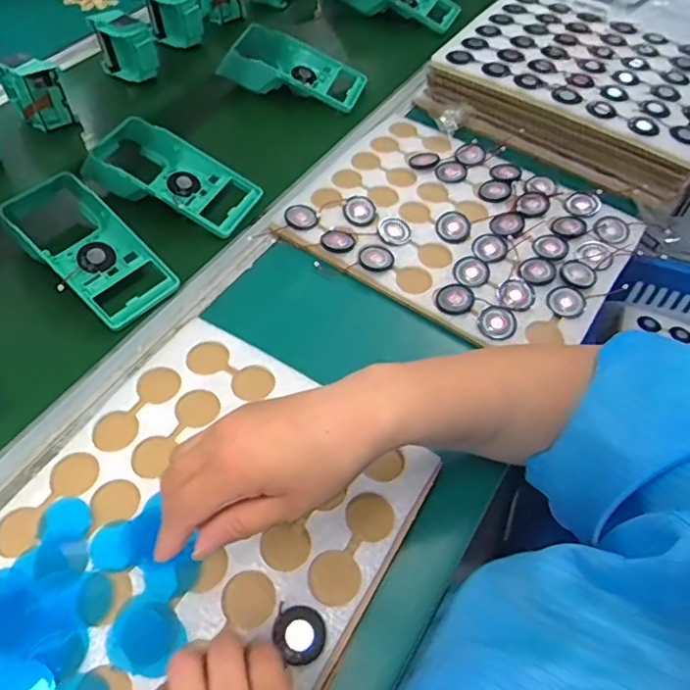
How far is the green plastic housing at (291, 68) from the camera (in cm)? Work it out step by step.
Endpoints: (231, 45), (354, 106)
Real span ≈ 18.1 cm
Span in the image = √((354 - 231)² + (106 - 45)²) = 137 px
Focal length ≈ 560 px
Distance = focal length · real span / span in the image = 560 · 18.1 / 137 = 74.0 cm
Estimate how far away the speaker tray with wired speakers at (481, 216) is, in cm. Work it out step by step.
Endpoints: (336, 162), (602, 306)
Real span ≈ 31.7 cm
Span in the image = √((602 - 336)² + (306 - 162)²) = 302 px
Distance = focal length · real span / span in the image = 560 · 31.7 / 302 = 58.8 cm
